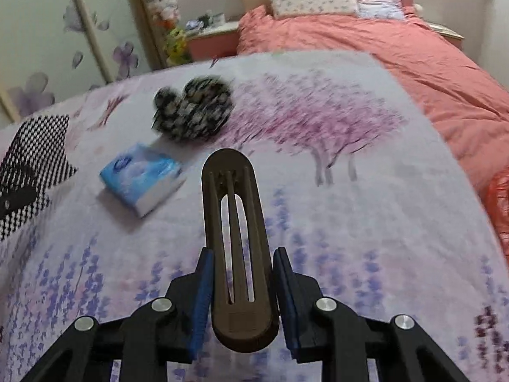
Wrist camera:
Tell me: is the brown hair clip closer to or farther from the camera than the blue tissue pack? closer
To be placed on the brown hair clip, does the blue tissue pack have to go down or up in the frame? down
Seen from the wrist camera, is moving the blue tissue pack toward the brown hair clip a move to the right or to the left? right
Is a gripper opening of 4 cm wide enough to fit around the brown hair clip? yes
